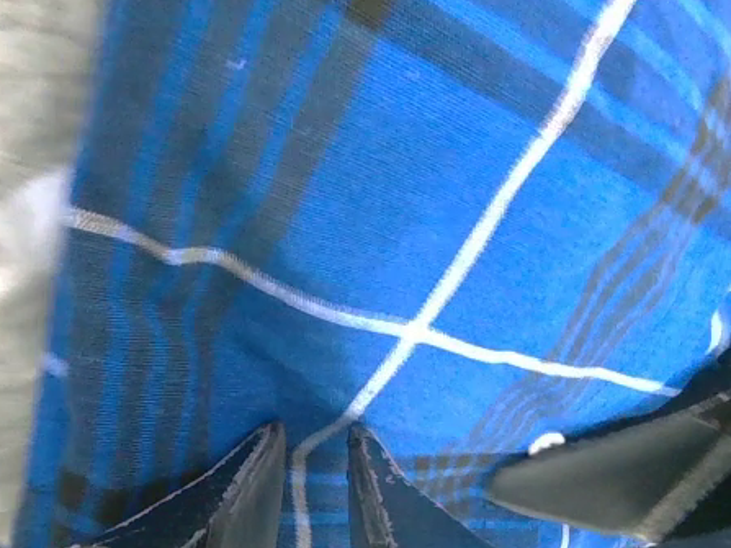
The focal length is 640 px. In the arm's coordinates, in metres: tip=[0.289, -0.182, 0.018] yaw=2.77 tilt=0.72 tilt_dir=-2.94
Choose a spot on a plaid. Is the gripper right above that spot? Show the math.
Plaid: pixel (457, 206)
Where the gripper would land: (310, 438)
Error right in the image ~ 0.022 m
Error up in the image ~ 0.056 m
Image right, in the arm's axes = (cos(yaw), sin(yaw)) = (cos(2.77), sin(2.77)) = (-0.932, 0.363)
Image up, in the arm's axes = (-sin(yaw), cos(yaw)) = (-0.363, -0.932)
Move = error right * image right + error up * image up = 0.022 * (-0.932, 0.363) + 0.056 * (-0.363, -0.932) = (-0.041, -0.044) m
New position = tip + move = (0.289, -0.182) + (-0.041, -0.044) = (0.248, -0.226) m
Distance to move = sqrt((-0.041)**2 + (-0.044)**2) = 0.060 m
Lined up (within 0.02 m)? 0.060 >= 0.02, so no
